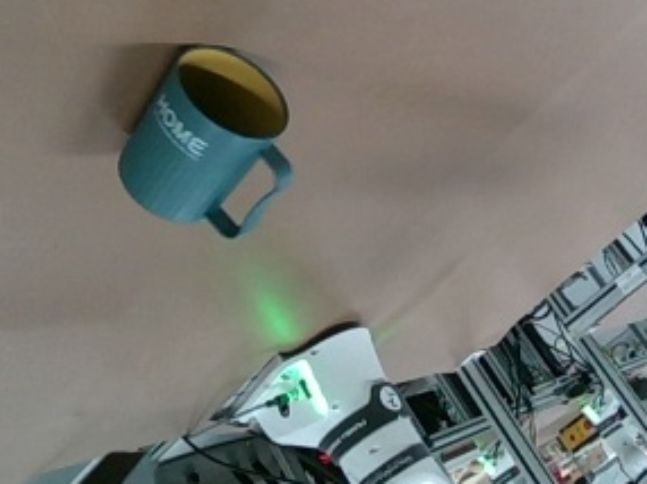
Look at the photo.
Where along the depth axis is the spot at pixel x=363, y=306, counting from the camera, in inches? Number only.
47.0
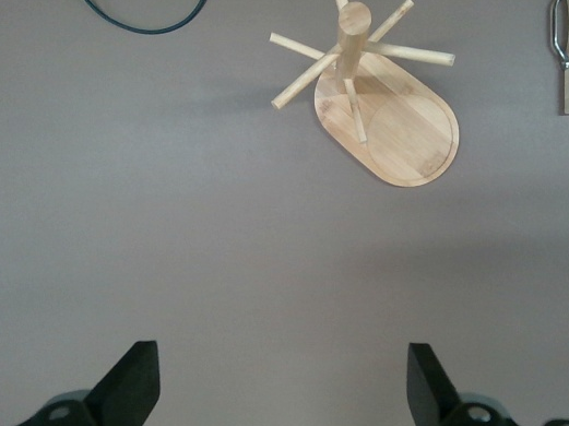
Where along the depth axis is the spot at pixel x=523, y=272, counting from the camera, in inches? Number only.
23.5
